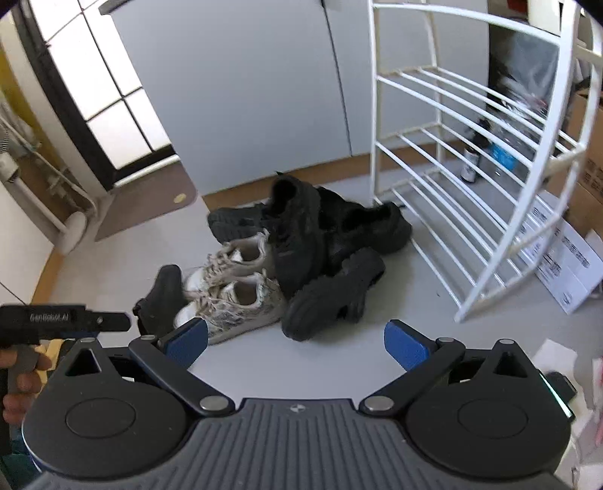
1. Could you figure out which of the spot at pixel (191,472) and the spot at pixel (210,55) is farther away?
The spot at pixel (210,55) is further.
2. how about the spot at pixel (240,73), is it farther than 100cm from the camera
No
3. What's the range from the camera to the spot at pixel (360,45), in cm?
Roughly 46cm.
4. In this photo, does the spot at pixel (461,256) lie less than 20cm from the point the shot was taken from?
No
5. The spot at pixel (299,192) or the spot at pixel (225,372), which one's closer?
The spot at pixel (299,192) is nearer.
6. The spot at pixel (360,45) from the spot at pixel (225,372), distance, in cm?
About 77cm apart.
